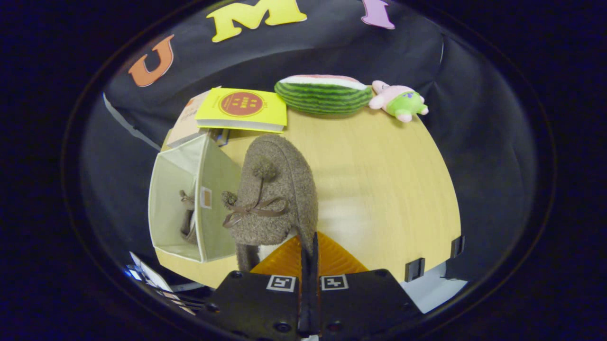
### How far do you reckon point [416, 79] is from the table at [379, 199]? No need to be exact.
78 cm

### Work out which of point [377, 265] and the table at [379, 199] is closer to the camera.
Point [377, 265]

### Which one is more distant from the lens: point [416, 79] or point [335, 183]?
Point [416, 79]

